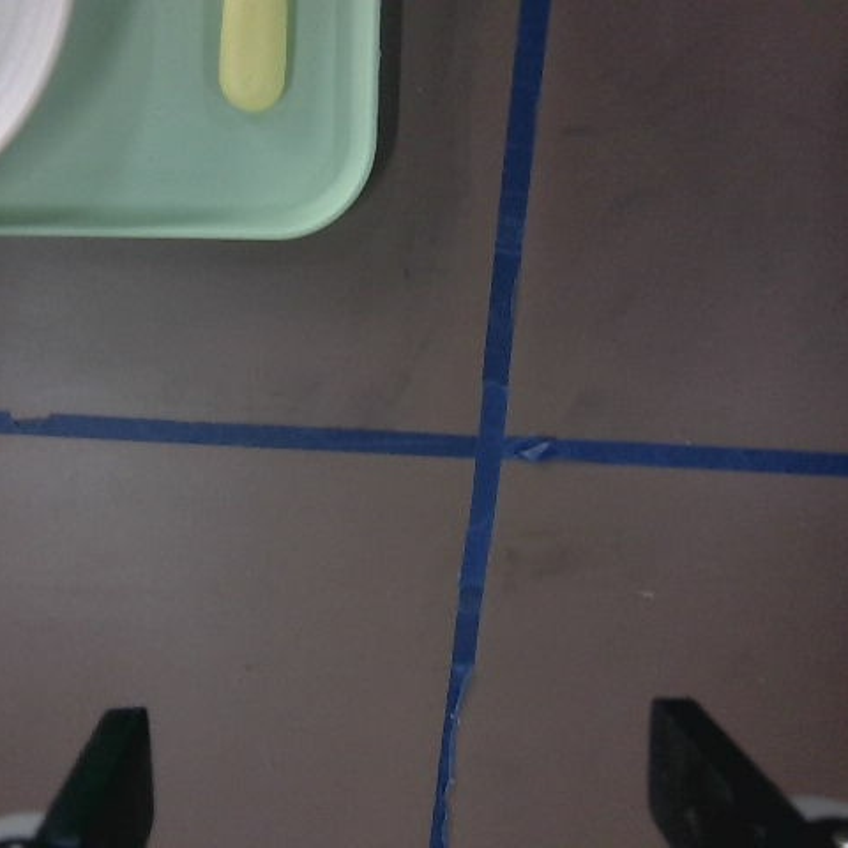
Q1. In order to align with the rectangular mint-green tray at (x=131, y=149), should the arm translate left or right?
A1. left

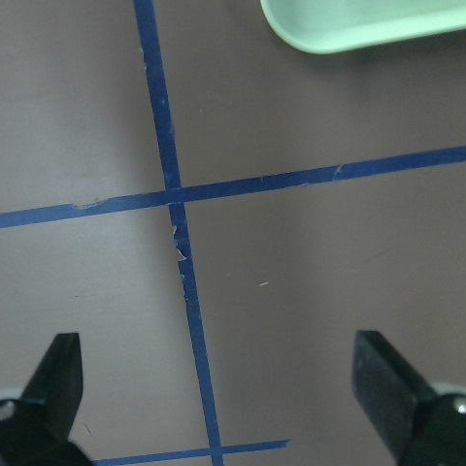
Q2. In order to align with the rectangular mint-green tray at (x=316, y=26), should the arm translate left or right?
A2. right

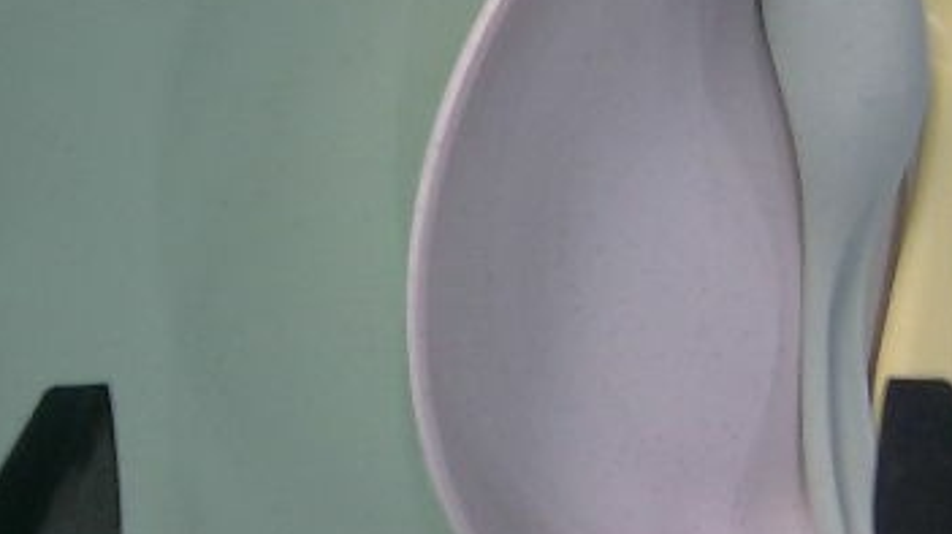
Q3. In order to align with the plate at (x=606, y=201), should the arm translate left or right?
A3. right

